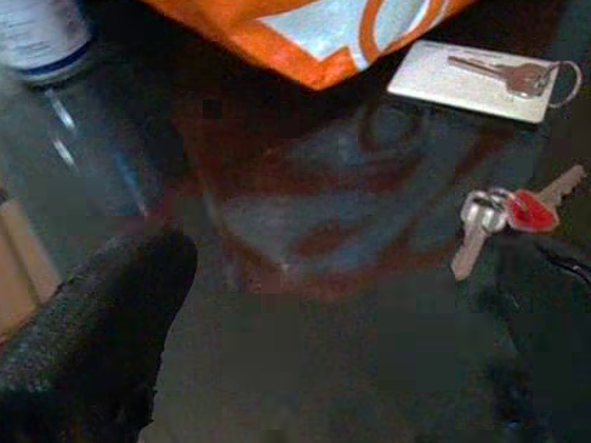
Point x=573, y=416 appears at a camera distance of 7.6 centimeters.
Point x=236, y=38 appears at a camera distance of 24.9 centimeters.
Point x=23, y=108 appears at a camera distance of 32.7 centimeters.
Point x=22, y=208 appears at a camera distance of 27.5 centimeters.
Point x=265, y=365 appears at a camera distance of 19.3 centimeters.
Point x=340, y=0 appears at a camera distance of 23.9 centimeters.
